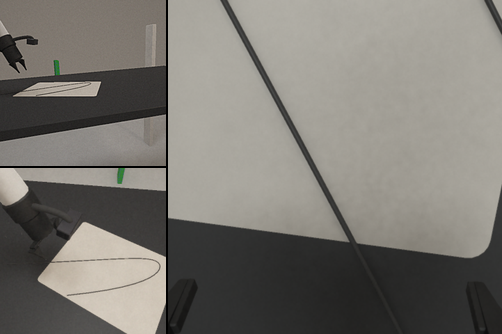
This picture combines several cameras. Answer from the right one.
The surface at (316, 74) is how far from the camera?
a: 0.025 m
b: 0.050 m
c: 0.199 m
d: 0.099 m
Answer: c: 0.199 m
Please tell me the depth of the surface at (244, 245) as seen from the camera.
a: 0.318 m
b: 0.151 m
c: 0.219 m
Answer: c: 0.219 m
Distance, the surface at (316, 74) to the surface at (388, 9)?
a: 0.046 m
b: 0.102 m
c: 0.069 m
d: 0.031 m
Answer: a: 0.046 m
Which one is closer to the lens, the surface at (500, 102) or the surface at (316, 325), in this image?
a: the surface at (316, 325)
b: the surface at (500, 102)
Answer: b: the surface at (500, 102)
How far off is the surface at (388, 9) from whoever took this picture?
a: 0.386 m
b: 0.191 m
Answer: b: 0.191 m
